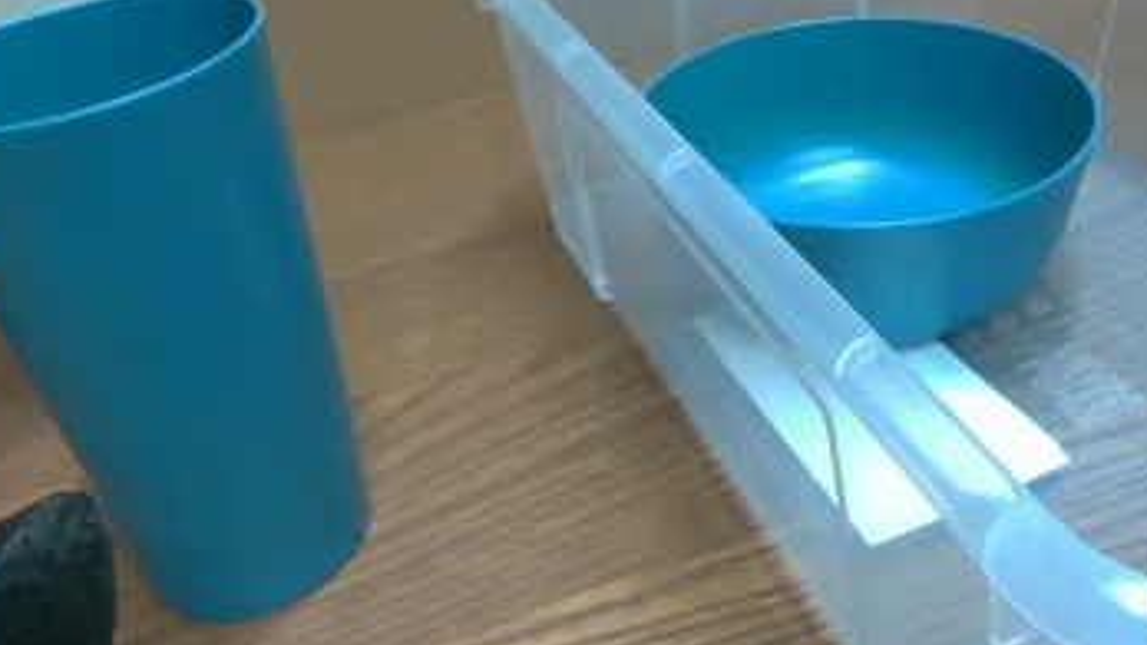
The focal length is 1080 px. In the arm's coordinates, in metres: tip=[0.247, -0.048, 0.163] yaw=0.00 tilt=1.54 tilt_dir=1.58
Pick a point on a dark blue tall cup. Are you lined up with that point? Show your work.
Dark blue tall cup: pixel (87, 130)
Spot straight below the gripper: below the picture
Gap right in the picture ~ -0.122 m
Gap up in the picture ~ 0.137 m
Picture right, in the arm's axes = (cos(yaw), sin(yaw)) = (cos(0.00), sin(0.00)) = (1.000, 0.000)
Picture up, in the arm's axes = (-sin(yaw), cos(yaw)) = (0.000, 1.000)
Move = gap right * picture right + gap up * picture up = -0.122 * (1.000, 0.000) + 0.137 * (0.000, 1.000) = (-0.122, 0.137) m
New position = tip + move = (0.247, -0.048) + (-0.122, 0.137) = (0.125, 0.089) m
Length of the move = sqrt((-0.122)**2 + 0.137**2) = 0.183 m
Lined up (within 0.02 m)? 0.183 >= 0.02, so no
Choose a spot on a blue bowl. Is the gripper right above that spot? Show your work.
Blue bowl: pixel (894, 130)
Spot straight below the gripper: below the picture
Gap right in the picture ~ 0.092 m
Gap up in the picture ~ 0.351 m
Picture right, in the arm's axes = (cos(yaw), sin(yaw)) = (cos(0.00), sin(0.00)) = (1.000, 0.000)
Picture up, in the arm's axes = (-sin(yaw), cos(yaw)) = (0.000, 1.000)
Move = gap right * picture right + gap up * picture up = 0.092 * (1.000, 0.000) + 0.351 * (0.000, 1.000) = (0.092, 0.351) m
New position = tip + move = (0.247, -0.048) + (0.092, 0.351) = (0.339, 0.303) m
Length of the move = sqrt(0.092**2 + 0.351**2) = 0.363 m
Lined up (within 0.02 m)? 0.363 >= 0.02, so no
